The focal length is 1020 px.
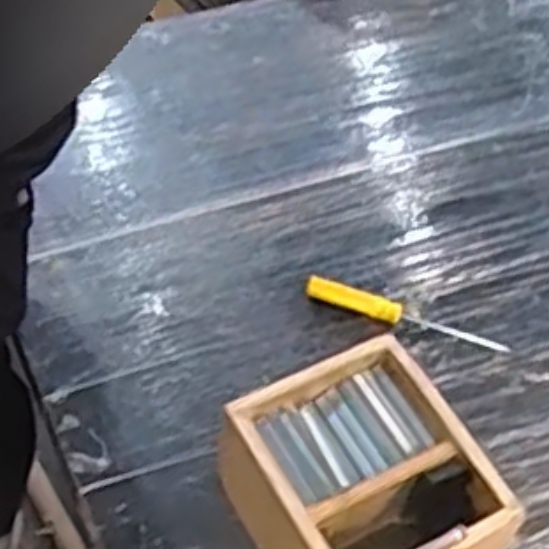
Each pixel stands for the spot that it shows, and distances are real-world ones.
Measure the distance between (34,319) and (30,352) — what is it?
2.96 inches

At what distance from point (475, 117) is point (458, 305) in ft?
1.164

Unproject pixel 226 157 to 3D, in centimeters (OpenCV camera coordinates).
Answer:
(-6.3, -15.2, 132.9)

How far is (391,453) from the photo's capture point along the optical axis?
0.961 metres

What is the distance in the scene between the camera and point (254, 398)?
3.112 feet

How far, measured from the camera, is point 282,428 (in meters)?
0.948

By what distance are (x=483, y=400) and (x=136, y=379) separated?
376 mm

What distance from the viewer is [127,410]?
106.9 cm

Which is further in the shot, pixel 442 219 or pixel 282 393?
pixel 442 219

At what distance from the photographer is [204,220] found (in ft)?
4.140

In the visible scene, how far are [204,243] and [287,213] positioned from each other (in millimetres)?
112

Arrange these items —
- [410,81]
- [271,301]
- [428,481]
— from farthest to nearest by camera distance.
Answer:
[410,81] → [271,301] → [428,481]

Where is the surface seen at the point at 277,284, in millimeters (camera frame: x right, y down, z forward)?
(3, 11, 1195)

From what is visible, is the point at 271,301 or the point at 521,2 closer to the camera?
the point at 271,301

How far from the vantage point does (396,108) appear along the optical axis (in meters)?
1.447

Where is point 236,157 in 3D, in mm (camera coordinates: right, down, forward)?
(-49, -152, 1327)

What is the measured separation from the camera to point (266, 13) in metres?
1.553

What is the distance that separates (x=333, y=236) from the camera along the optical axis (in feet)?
4.071

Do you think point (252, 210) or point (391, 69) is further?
point (391, 69)

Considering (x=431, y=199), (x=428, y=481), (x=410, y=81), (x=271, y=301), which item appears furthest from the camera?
(x=410, y=81)

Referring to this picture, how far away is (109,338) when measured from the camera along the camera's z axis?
3.751 ft

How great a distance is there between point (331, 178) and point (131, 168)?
0.848ft

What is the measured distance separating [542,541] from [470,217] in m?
0.436
